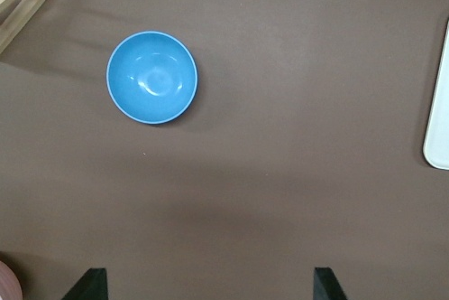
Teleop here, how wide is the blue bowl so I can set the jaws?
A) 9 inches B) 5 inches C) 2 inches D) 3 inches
B
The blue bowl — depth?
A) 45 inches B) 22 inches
B
